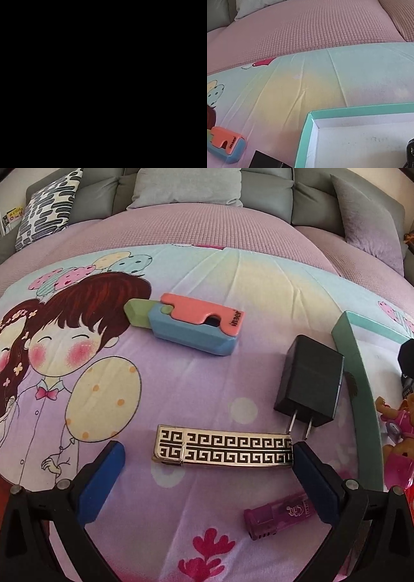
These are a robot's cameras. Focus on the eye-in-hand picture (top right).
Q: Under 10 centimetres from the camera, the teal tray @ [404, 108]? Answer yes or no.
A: no
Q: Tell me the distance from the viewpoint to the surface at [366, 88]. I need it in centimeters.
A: ~22.4 centimetres
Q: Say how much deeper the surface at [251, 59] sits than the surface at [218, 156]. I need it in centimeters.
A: ~22.0 centimetres
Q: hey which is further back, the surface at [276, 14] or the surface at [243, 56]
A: the surface at [276, 14]
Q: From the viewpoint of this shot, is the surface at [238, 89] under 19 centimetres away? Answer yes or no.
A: no
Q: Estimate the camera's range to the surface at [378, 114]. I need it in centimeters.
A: ~17.1 centimetres
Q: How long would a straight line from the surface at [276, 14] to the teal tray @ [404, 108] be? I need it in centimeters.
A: ~54.4 centimetres
